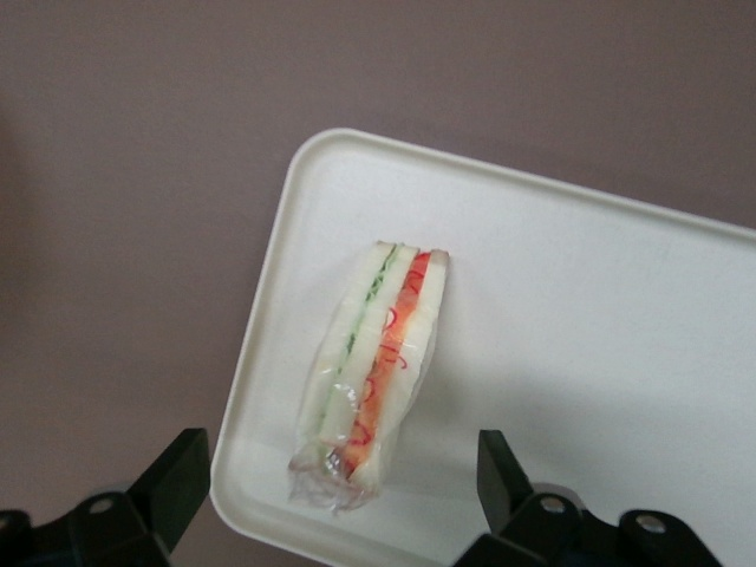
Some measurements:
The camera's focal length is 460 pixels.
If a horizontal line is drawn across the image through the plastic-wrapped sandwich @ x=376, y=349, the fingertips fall below it.
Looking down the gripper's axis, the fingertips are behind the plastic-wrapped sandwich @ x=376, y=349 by 6 cm.
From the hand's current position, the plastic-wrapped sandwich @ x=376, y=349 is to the right.
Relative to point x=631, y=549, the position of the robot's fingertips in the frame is higher.
